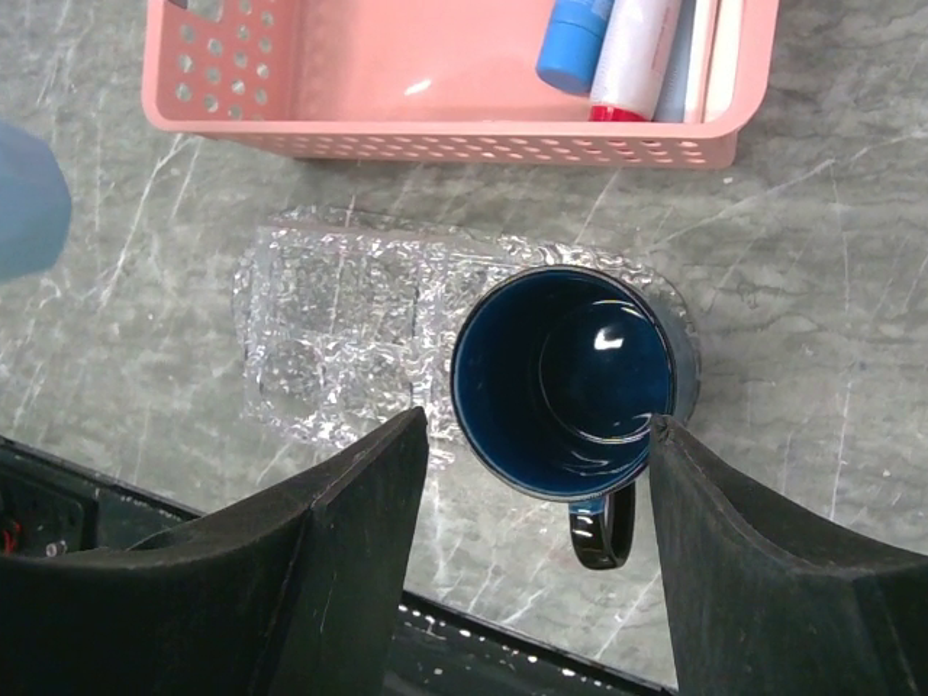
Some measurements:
Which direction and how far sideways to align the fingertips with the pink basket @ [287, 79]? No need to be exact. -> Left 0.16 m
Which is more near to the fingers, the dark blue mug @ [574, 355] or the red-capped toothpaste tube @ [634, 58]? -> The dark blue mug
What is the projected distance from the fingertips to the pink basket @ [287, 79] along the approach direction? No need to be exact. -> 0.28 m
